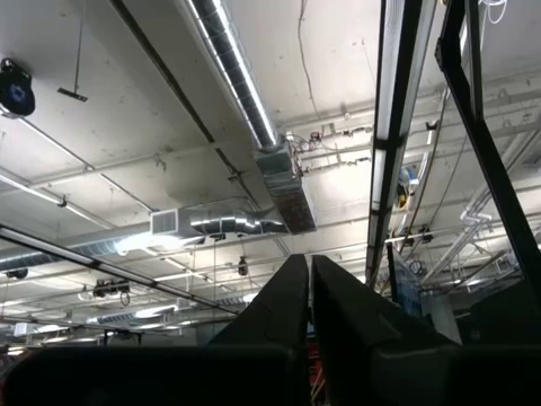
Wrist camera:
How much distance separates the camera from the ribbed metal duct at [233, 78]?
A) 1.4 m
B) 1.0 m
A

How far off is the spot at [229, 133] from whoever took this picture?
A) 11.8 m
B) 2.2 m
C) 6.7 m
D) 3.9 m
B

How far away from the viewer does the spot at [272, 26] sit?
A) 1.0 m
B) 1.6 m
C) 0.7 m
B

Can you measure the spot at [120, 215] to the ribbed metal duct at [233, 78]?
A) 1.9 m
B) 1.1 m
C) 3.1 m
D) 5.1 m
A

